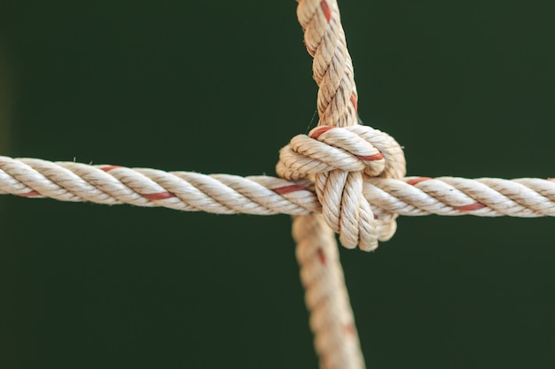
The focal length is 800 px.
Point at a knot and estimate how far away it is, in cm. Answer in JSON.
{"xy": [346, 177], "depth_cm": 26.2}
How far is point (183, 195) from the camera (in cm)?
26.6
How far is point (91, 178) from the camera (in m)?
0.265
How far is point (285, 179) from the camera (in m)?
0.274
